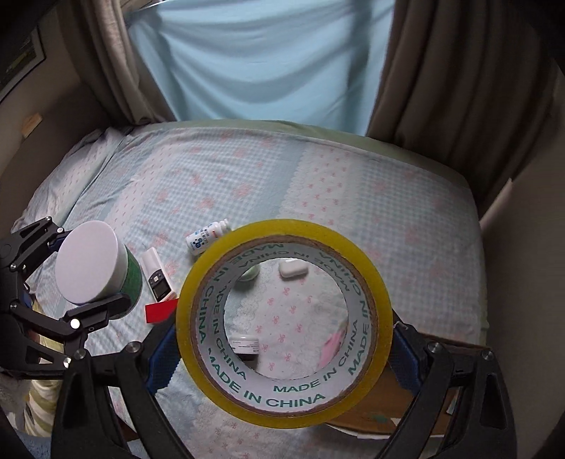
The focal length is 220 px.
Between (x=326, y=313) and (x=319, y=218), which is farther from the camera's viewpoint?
(x=319, y=218)

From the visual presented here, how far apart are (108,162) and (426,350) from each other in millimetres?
1196

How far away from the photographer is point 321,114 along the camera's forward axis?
0.842 m

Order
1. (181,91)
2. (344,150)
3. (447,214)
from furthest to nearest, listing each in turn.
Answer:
(181,91), (344,150), (447,214)

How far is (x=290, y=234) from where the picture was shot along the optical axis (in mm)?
90

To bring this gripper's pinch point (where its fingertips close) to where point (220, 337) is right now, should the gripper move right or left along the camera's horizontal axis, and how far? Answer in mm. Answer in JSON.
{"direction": "left", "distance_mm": 35}

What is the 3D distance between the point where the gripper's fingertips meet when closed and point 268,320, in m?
0.304

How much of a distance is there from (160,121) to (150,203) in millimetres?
691

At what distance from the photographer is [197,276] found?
8.8 centimetres

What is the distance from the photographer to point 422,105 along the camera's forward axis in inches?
18.27

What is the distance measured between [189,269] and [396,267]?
46.7 centimetres

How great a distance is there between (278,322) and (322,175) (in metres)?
0.390

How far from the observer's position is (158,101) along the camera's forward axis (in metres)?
0.888

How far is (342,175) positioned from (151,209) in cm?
56.8

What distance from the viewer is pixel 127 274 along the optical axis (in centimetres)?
12.4

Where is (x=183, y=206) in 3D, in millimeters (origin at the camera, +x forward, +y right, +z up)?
(558, -281, 97)

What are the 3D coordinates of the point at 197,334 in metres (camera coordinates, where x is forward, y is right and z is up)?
(0.086, -0.039, -0.042)

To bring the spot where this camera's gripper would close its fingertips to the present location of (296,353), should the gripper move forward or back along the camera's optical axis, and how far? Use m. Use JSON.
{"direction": "forward", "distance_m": 0.242}

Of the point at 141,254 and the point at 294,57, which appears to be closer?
the point at 141,254

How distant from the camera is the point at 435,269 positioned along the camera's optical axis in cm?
41.0

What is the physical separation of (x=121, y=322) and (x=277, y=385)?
526mm

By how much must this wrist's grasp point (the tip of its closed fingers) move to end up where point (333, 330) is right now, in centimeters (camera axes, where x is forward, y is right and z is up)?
(25.6, 9.6, -13.7)

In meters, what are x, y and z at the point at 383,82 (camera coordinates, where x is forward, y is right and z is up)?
(0.484, 0.311, 0.492)

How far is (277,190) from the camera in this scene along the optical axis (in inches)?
21.71

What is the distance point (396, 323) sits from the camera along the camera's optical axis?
86 millimetres

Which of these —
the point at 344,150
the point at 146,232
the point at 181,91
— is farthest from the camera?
the point at 181,91

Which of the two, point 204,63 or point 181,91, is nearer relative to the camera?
point 204,63
